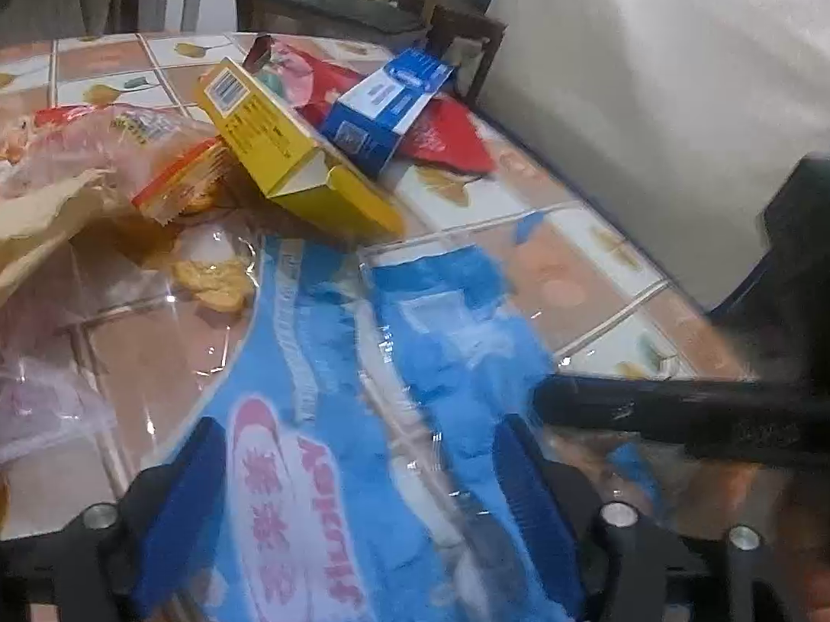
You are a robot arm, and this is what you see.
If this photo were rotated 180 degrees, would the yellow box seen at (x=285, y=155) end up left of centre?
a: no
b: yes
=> a
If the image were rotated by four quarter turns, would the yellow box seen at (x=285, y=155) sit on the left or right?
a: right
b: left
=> b
